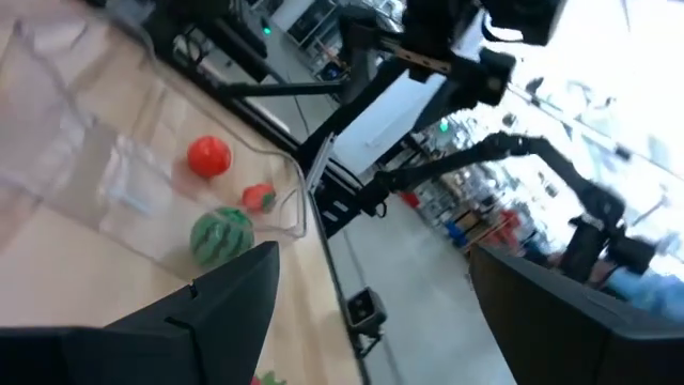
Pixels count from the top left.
Prompt: Give the 3D distance separating the peach located at (207,157) and the point at (601,93). A rough figure will do.
Response: Approx. 498 centimetres

Prompt: Which is nearer to us in this shot, the peach located at (207,157) or the point at (141,257)?
Response: The point at (141,257)

Prompt: The point at (44,35) — depth? A rough figure will do.
Response: Approx. 39 centimetres

Prompt: What distance is the point at (650,78) from the camera at? A rough figure will do.
Response: Approx. 366 centimetres

Prompt: How far does the point at (383,263) lie from the point of view of this shot? A rough figure will do.
Response: Approx. 280 centimetres

Prompt: I'm checking: the point at (601,93) further than 800 centimetres from the camera? Return a boolean.
Response: False

Prompt: Find the distance between the point at (618,88) and the camera. A rough figure will do.
Response: Approx. 394 centimetres

Prompt: What distance is the point at (228,323) from the camera at? A rough figure will do.
Response: Approx. 7 centimetres

